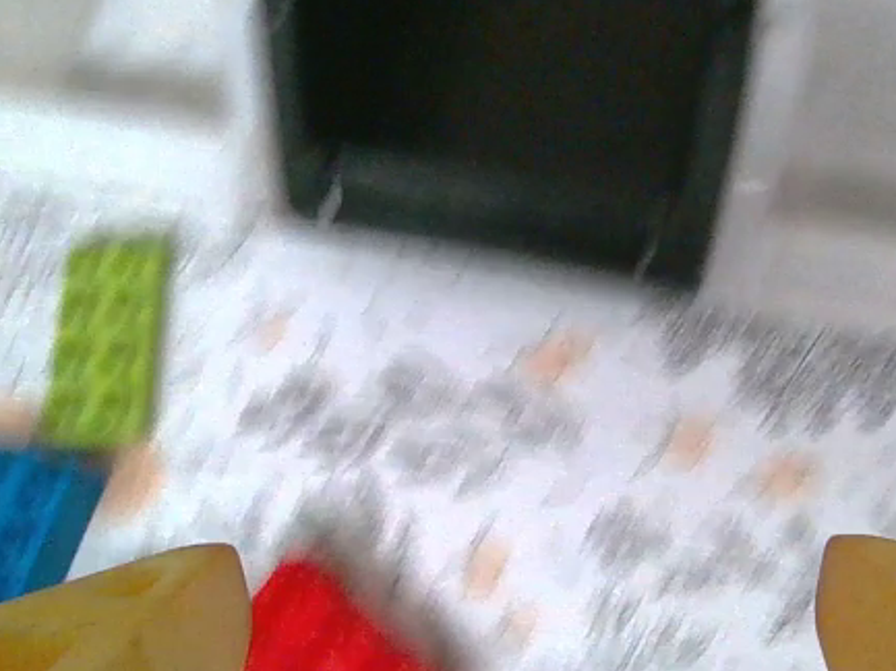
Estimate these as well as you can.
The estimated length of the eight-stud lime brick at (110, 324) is 6.6 cm.
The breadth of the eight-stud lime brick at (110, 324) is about 3.3 cm.
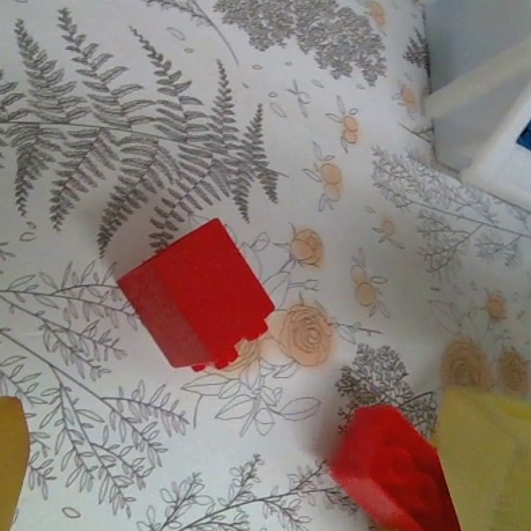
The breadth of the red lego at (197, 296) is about 4.3 cm.
